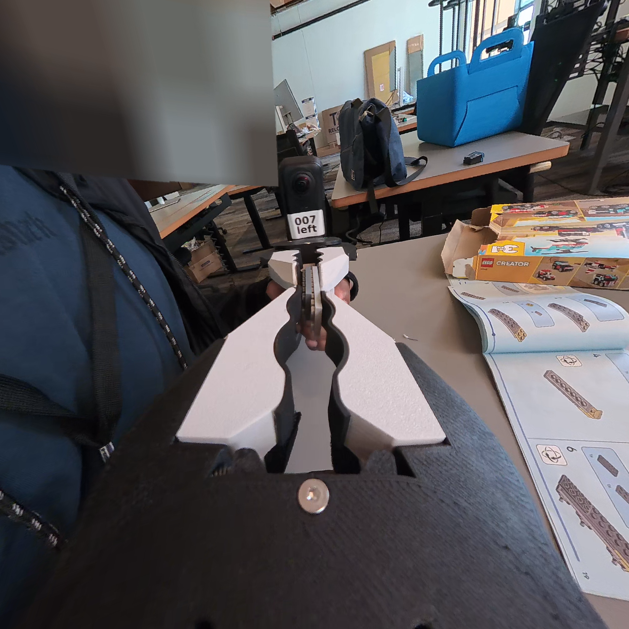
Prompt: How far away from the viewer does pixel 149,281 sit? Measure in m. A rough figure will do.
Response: 0.25 m.

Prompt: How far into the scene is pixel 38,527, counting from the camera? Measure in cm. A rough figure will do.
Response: That's 13 cm.

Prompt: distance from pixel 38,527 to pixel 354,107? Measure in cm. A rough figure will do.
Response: About 124 cm apart.

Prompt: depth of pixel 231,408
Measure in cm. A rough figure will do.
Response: 7 cm.

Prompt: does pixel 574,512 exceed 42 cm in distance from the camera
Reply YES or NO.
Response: NO

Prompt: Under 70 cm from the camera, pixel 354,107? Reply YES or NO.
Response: NO

